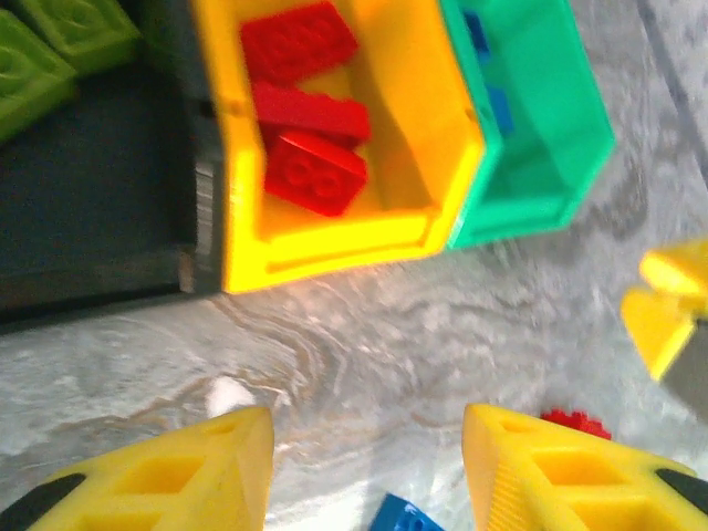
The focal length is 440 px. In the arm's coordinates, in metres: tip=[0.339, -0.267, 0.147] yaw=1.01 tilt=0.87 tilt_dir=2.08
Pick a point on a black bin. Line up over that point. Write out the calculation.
Black bin: at (89, 200)
Spot straight below the gripper: (227, 410)
Gap right in the image ≈ -0.070 m
Gap up in the image ≈ 0.088 m
Image right, in the arm's axes = (cos(yaw), sin(yaw)) = (cos(1.01), sin(1.01)) = (0.532, 0.847)
Image up, in the arm's axes = (-sin(yaw), cos(yaw)) = (-0.847, 0.532)
Move = gap right × image right + gap up × image up = -0.070 × (0.532, 0.847) + 0.088 × (-0.847, 0.532) = (-0.112, -0.012) m
Target = tip + move = (0.339, -0.267) + (-0.112, -0.012) = (0.227, -0.279) m
Length of the move = √((-0.112)² + (-0.012)²) = 0.113 m
Lined up already (within 0.02 m)? 0.113 ≥ 0.02, so no
